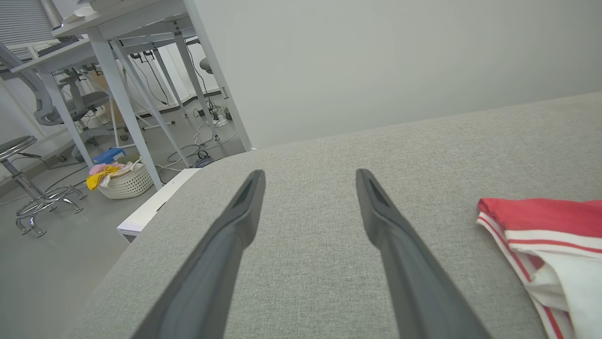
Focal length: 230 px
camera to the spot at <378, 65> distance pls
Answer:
around 23.3 inches
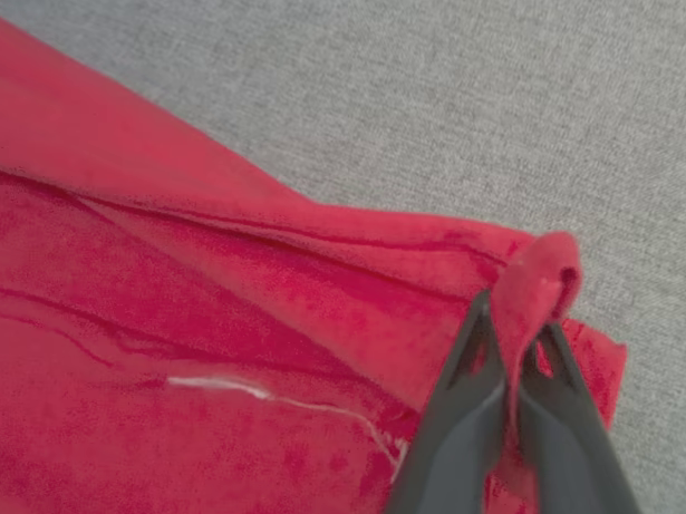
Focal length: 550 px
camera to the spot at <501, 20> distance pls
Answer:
around 6.8 inches
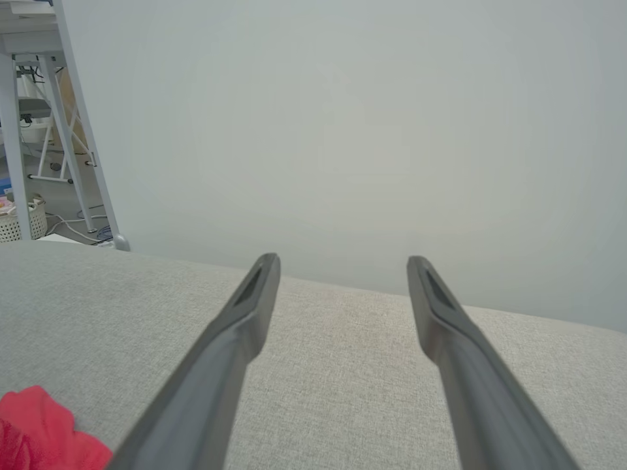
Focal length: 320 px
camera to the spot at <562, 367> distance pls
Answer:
around 12.3 inches
